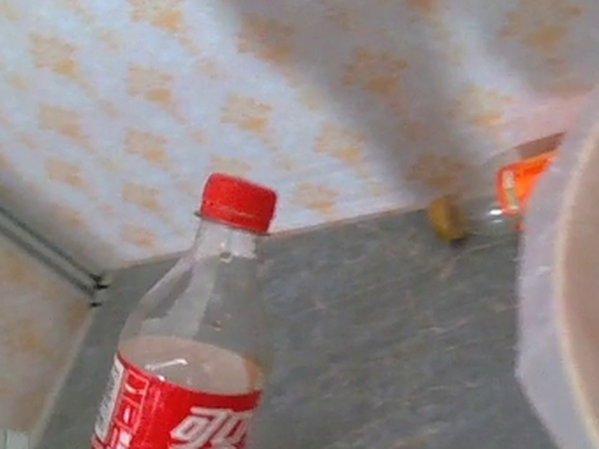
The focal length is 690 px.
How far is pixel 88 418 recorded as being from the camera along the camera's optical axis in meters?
0.794

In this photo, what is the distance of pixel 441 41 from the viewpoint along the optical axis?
54.6 centimetres

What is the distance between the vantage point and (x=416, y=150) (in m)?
0.647

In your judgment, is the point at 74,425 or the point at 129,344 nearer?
the point at 129,344

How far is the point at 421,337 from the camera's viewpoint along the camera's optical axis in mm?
591

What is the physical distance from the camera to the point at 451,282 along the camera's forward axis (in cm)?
61.2

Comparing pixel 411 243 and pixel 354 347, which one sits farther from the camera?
pixel 411 243

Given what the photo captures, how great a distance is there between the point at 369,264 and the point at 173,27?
0.281 metres

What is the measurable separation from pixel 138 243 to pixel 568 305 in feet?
2.592

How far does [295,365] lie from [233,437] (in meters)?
0.377

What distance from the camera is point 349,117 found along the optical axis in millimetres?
639

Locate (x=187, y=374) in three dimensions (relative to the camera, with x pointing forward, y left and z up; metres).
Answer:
(0.274, 0.044, -0.060)

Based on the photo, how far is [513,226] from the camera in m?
0.610

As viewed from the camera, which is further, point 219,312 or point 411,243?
point 411,243

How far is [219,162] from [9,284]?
380 mm

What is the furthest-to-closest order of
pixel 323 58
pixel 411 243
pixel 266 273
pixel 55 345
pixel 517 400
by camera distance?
pixel 55 345 > pixel 266 273 > pixel 411 243 > pixel 323 58 > pixel 517 400

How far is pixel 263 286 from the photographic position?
762mm

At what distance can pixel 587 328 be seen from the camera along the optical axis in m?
0.195

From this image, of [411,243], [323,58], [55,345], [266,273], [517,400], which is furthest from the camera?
[55,345]

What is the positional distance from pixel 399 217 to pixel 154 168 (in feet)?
0.910

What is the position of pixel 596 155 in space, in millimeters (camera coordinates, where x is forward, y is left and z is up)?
(217, -96, 22)

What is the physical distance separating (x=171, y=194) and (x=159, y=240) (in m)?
0.112

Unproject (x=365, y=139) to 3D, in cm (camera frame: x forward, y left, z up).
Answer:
(65.6, -6.3, 7.8)
